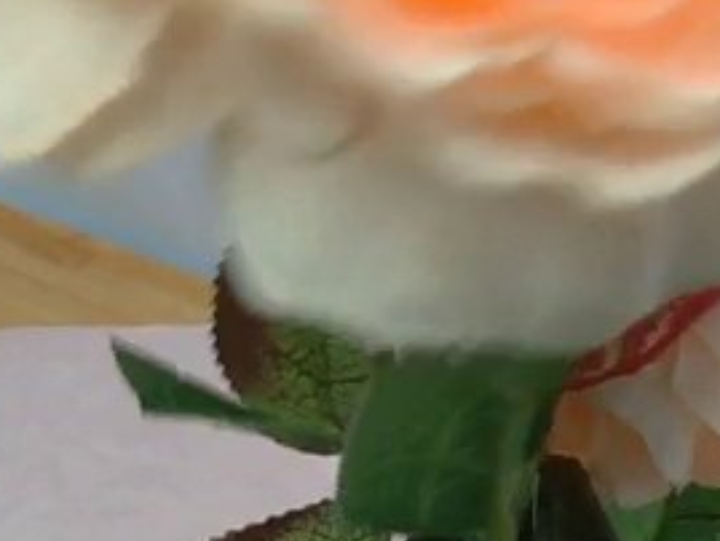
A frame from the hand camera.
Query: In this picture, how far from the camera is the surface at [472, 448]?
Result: 10.9 centimetres
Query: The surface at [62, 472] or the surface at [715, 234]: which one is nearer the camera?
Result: The surface at [715, 234]
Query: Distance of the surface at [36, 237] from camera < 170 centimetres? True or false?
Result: True
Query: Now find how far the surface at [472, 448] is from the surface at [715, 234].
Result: 4.0 centimetres
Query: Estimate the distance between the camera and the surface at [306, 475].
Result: 66.2 centimetres
